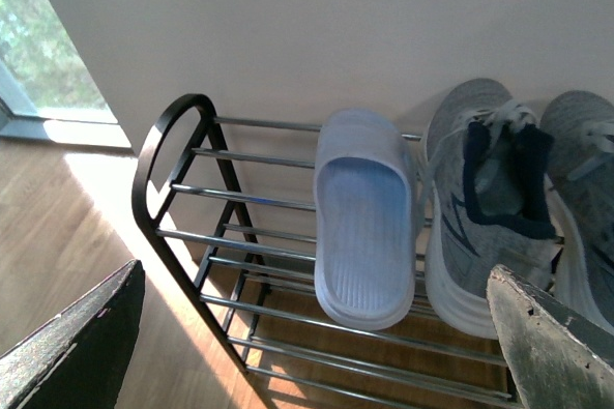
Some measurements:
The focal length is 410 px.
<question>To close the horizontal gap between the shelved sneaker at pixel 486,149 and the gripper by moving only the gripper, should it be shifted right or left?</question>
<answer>right</answer>
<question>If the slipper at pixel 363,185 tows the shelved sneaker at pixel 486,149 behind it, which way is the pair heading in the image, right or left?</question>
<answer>left</answer>
